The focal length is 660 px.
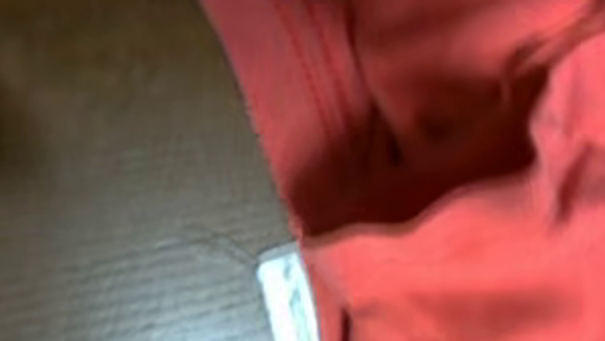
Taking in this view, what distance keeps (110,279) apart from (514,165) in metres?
0.097

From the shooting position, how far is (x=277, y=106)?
0.153 meters

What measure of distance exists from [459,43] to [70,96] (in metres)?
0.086

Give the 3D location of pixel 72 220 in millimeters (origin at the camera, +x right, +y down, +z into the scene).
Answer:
(-48, 11, 146)

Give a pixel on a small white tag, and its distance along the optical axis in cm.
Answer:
(289, 313), 16.3 cm

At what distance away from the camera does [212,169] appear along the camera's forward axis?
0.498 feet

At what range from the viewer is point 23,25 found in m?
0.137

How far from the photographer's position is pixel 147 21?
14.3 cm

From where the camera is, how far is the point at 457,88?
0.521 ft

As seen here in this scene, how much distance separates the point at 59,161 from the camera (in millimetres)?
143

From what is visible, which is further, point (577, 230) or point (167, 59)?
point (577, 230)

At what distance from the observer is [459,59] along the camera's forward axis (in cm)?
15.7

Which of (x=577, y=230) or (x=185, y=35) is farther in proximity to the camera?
(x=577, y=230)

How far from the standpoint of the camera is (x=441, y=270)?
0.161 m

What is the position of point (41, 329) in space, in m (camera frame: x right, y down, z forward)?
(-0.056, 0.035, 0.148)

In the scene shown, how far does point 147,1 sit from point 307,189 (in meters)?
0.053

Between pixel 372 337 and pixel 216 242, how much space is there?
4.7 centimetres
